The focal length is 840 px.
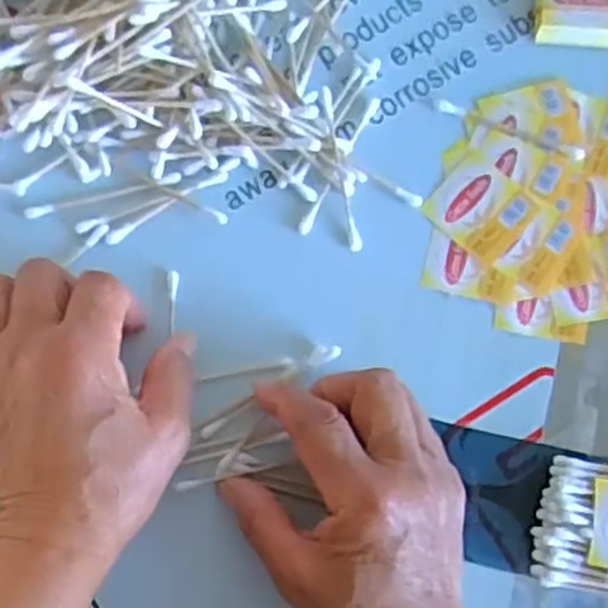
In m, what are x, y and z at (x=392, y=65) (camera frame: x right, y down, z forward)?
(0.041, -0.112, 0.428)

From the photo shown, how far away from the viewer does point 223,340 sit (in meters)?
0.389

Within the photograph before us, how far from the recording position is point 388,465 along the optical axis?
32.6 cm

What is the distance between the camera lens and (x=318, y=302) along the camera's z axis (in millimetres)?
397

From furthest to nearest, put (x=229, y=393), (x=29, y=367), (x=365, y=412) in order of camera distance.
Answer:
(x=229, y=393), (x=365, y=412), (x=29, y=367)

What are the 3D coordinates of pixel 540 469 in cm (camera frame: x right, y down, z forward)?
(10.8, 7.6, 38.8)

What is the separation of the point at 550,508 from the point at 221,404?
0.154 meters

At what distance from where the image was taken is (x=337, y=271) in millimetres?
401

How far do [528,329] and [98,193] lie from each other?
209 mm

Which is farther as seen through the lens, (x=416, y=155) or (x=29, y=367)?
(x=416, y=155)

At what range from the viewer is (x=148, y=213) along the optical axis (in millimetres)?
391

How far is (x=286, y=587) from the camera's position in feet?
1.071

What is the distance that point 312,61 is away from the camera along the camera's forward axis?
16.63 inches

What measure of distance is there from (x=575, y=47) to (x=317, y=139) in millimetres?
136

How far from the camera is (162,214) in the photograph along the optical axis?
392 mm

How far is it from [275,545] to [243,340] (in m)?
0.101

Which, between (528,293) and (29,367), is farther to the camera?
(528,293)

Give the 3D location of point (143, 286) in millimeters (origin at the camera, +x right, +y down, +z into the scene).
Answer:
(-74, -7, 388)

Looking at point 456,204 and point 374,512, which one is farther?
point 456,204

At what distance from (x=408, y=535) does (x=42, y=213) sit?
0.218 meters

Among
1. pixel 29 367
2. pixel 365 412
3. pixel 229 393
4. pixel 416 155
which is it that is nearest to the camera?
pixel 29 367

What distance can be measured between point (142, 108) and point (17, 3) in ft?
0.266

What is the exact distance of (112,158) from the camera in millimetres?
392
